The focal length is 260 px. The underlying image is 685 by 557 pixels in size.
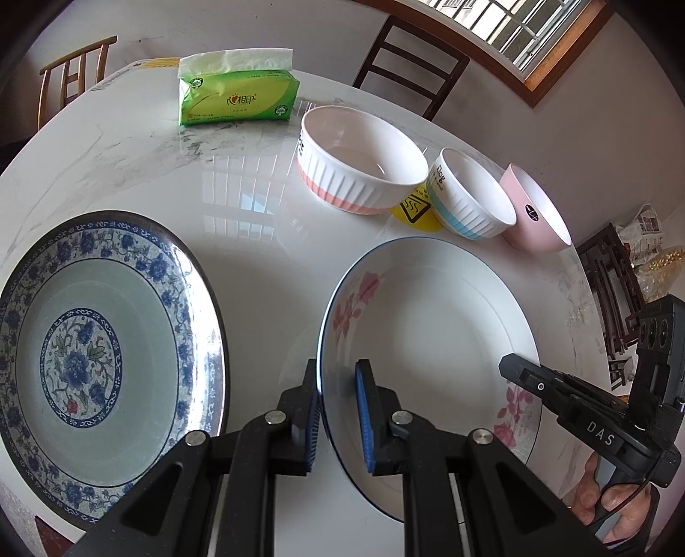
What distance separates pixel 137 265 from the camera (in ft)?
0.412

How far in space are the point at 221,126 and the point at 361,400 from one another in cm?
29.8

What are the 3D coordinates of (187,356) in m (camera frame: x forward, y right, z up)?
(0.121, -0.080, -0.032)

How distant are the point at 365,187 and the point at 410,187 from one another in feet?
0.118

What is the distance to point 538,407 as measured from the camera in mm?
135

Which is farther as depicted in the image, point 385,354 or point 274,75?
point 274,75

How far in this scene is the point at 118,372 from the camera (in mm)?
106

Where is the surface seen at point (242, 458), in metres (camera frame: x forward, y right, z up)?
(0.058, -0.026, -0.044)

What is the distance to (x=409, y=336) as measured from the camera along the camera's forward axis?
154mm

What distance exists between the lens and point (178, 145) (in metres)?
0.196

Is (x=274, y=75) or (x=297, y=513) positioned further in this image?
(x=274, y=75)

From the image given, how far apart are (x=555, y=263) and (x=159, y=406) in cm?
63.7

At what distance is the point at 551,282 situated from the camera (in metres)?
0.354

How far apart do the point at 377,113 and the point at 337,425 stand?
457 mm

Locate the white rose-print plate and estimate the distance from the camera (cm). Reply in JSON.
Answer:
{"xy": [432, 326], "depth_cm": 16.3}

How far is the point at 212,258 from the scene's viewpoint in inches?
6.48

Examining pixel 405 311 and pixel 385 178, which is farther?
pixel 385 178

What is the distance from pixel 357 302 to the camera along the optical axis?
0.136 m
